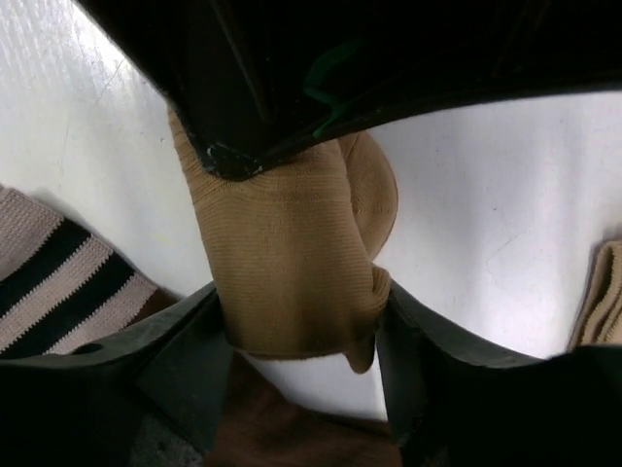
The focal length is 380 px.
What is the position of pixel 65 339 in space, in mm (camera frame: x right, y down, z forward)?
(-93, 39, 139)

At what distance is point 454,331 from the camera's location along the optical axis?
8.8 cm

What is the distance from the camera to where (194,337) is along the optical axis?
0.295 feet

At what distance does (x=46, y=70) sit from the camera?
0.410 feet

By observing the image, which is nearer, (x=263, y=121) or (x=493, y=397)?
(x=493, y=397)

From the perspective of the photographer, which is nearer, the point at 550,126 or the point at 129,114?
the point at 129,114

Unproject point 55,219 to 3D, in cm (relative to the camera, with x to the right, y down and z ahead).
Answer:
(-9.0, -0.4, 13.0)

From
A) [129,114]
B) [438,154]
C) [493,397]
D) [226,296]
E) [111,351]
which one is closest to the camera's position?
[493,397]

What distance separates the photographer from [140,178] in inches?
5.47

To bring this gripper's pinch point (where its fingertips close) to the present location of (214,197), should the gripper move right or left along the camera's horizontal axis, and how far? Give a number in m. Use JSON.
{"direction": "left", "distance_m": 0.024}

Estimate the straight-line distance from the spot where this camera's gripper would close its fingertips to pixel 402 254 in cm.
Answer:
4.5

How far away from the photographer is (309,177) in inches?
4.05

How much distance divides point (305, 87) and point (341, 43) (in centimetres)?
1.2

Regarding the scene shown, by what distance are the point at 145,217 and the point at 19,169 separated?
0.044 m

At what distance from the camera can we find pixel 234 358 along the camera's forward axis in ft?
0.515

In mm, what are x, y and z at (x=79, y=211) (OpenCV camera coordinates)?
(-88, -7, 139)

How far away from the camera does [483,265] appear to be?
0.564 feet

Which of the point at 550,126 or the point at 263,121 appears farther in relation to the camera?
the point at 550,126

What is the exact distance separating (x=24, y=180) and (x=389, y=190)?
0.430ft

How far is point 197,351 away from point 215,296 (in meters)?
0.024

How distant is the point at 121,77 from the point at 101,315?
0.085 m

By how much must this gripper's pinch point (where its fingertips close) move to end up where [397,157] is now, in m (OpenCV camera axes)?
(0.036, -0.048, 0.002)

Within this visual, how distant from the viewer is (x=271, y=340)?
0.339 feet

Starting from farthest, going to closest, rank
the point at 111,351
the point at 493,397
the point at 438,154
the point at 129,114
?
the point at 438,154, the point at 129,114, the point at 111,351, the point at 493,397

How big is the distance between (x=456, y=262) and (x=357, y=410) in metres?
0.085

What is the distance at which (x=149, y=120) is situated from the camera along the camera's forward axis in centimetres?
13.4

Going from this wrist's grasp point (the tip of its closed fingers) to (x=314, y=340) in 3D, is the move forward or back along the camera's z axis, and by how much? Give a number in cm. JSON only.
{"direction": "back", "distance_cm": 4.6}
